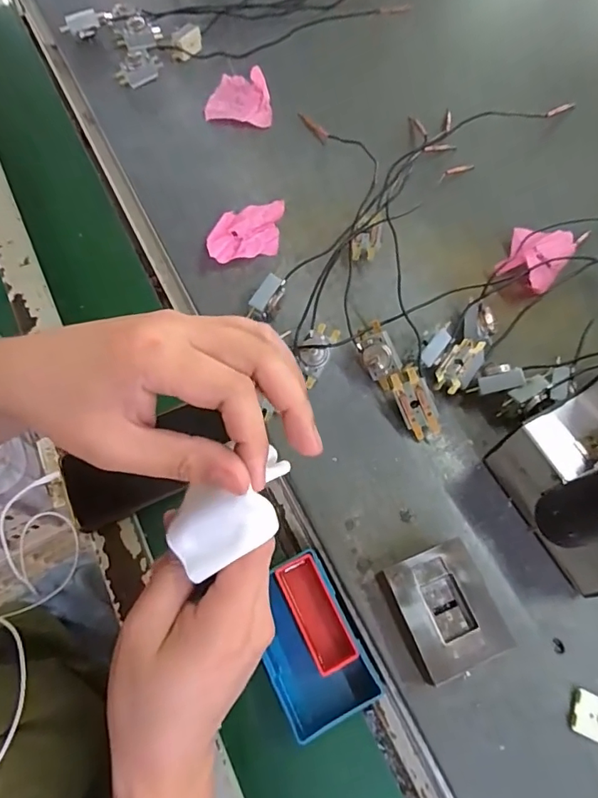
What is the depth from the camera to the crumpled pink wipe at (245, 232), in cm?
51.1
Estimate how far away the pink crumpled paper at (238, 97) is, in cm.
59.6
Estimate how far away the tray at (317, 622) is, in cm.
38.2
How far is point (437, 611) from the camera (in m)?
0.349
